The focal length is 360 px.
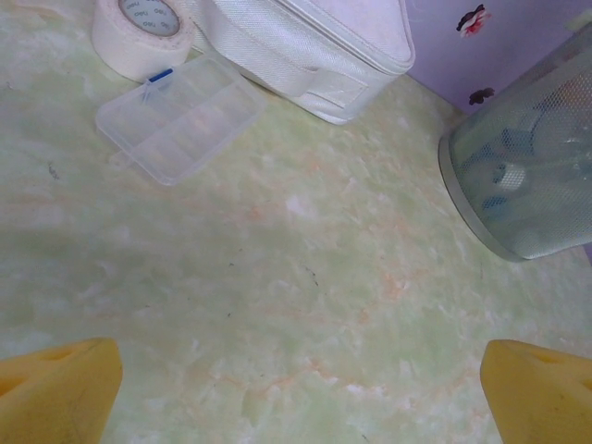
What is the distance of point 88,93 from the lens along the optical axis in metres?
0.244

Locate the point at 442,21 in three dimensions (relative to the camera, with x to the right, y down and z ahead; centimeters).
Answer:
(21.0, -28.6, 51.4)

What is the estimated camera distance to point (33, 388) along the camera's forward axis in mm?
64

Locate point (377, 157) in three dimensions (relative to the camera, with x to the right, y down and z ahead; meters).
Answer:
(0.092, -0.072, 0.407)

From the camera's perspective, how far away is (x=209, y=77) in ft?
0.952

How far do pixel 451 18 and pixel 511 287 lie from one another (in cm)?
37.9

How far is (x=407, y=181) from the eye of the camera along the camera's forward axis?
42.0 cm

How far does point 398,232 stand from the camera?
1.211 feet

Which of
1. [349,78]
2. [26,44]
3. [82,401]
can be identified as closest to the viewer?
[82,401]

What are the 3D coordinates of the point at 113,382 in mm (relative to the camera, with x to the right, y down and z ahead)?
(-46, 41, 91)

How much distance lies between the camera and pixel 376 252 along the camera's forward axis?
338 millimetres

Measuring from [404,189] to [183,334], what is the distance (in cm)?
29.1

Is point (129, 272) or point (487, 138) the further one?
point (487, 138)

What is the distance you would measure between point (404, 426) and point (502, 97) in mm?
385

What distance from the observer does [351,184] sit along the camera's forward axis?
0.360 metres

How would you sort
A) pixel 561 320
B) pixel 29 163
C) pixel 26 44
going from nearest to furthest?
pixel 29 163
pixel 26 44
pixel 561 320

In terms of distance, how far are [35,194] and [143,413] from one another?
0.134 m

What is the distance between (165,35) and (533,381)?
285 millimetres

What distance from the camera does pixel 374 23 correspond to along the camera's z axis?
0.323 metres

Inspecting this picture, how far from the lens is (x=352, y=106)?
36.3cm

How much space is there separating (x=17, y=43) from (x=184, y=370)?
23.2cm

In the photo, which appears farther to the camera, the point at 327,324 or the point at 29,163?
the point at 327,324

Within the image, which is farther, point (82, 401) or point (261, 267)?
point (261, 267)
